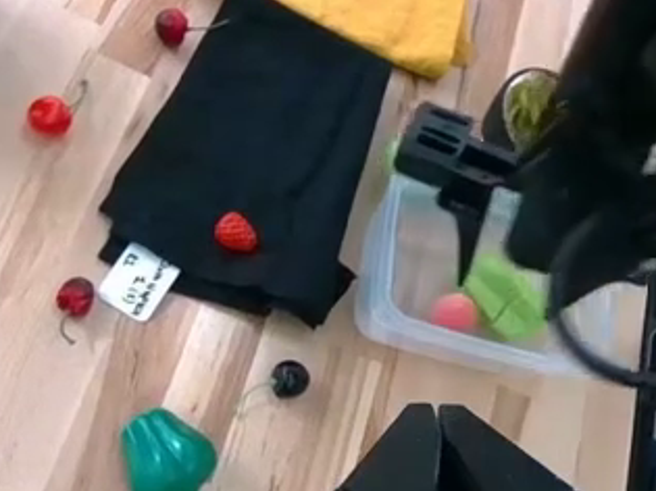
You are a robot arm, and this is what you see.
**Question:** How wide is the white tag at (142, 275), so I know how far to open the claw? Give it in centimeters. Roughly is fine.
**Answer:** approximately 3cm

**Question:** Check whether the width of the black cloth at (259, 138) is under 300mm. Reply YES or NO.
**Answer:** YES

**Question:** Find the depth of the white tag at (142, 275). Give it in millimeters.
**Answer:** approximately 429mm

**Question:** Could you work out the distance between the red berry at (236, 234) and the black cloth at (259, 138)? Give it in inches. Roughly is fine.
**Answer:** approximately 3in

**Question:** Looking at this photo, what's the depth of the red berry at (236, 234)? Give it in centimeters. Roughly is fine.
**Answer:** approximately 44cm

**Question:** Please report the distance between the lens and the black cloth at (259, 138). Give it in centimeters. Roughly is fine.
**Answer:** approximately 49cm

